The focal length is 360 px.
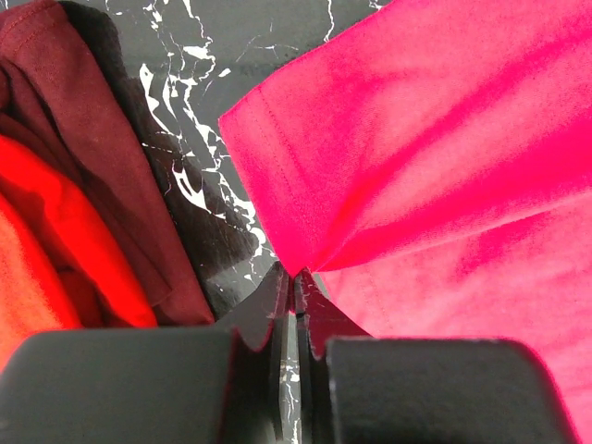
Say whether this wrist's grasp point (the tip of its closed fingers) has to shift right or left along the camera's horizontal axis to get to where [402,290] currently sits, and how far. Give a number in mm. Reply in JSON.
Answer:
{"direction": "right", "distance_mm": 53}

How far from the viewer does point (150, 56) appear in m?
0.176

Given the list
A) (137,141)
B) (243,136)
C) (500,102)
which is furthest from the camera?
(137,141)

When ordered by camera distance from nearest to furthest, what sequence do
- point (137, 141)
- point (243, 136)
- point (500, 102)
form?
point (500, 102) → point (243, 136) → point (137, 141)

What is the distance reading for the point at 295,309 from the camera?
0.097 m

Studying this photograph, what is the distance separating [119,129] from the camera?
0.189 m

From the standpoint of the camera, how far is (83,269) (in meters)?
0.171

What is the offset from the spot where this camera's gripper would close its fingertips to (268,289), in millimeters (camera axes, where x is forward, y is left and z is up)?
(-41, 7, 0)

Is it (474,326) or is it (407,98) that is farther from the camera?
(474,326)

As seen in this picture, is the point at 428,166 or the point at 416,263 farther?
the point at 416,263

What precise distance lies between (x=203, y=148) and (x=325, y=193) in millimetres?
72

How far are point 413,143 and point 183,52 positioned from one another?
0.115 metres

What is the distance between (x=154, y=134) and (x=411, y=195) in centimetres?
13.5

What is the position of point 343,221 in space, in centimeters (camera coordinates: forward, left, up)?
(15.8, -2.0, 0.2)

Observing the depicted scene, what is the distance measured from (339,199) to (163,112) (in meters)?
0.104

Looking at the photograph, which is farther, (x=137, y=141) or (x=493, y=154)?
(x=137, y=141)

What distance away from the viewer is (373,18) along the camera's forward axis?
135 mm

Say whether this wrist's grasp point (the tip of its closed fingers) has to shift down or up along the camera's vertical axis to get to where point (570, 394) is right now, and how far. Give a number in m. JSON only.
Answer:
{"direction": "down", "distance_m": 0.062}

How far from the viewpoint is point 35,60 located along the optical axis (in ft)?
0.547

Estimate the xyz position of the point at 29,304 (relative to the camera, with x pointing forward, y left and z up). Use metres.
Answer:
(0.156, 0.118, -0.035)

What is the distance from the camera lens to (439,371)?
0.031 m

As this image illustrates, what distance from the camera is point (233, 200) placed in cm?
19.2

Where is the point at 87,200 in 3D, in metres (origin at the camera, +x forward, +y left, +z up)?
(0.183, 0.107, 0.013)

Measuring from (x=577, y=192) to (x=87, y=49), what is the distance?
0.754 ft

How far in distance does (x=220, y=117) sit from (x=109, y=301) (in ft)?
0.336

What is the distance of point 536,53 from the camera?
122mm

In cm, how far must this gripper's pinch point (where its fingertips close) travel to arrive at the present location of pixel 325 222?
2.7
